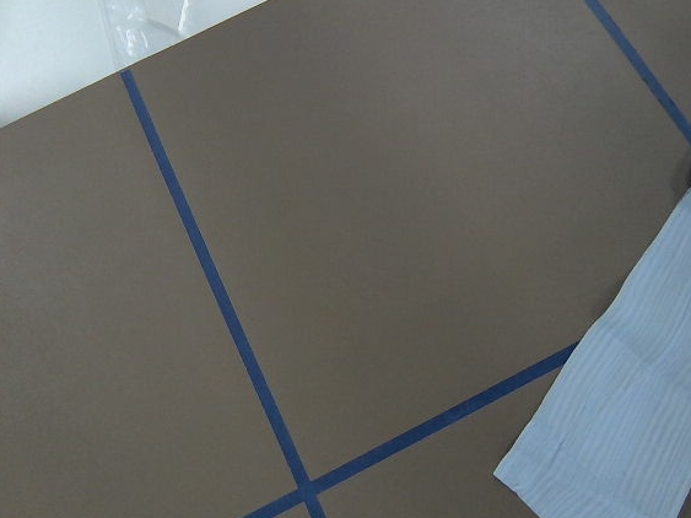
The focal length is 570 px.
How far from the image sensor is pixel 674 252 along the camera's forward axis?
0.437m

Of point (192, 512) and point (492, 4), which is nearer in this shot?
point (192, 512)

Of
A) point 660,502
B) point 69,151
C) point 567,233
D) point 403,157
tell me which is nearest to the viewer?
point 660,502

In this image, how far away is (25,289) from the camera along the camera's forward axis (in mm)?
484

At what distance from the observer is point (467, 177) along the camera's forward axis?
470 millimetres

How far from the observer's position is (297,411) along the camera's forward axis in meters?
0.438

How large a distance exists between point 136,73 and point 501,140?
0.333 meters

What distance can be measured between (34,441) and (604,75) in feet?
1.809

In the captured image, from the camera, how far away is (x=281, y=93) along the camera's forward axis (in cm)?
50.5

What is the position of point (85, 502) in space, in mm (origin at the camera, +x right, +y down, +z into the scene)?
(-196, 184, 437)

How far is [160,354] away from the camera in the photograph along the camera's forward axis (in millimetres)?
459

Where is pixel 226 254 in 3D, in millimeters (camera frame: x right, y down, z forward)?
(-98, -4, 474)

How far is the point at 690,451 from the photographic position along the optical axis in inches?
15.79

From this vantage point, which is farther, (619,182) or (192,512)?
(619,182)

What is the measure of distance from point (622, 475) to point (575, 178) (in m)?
0.227

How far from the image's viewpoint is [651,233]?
44.4cm

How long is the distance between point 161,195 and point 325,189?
5.58 inches

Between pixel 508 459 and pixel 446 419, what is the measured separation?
2.05 inches

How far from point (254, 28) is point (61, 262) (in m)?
0.267

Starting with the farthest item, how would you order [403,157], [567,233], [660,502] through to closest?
[403,157], [567,233], [660,502]

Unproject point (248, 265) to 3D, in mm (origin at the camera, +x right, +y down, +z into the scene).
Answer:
(-79, 5, 470)

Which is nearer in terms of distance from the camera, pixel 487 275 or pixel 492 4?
pixel 487 275

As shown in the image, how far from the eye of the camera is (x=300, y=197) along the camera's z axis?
480mm
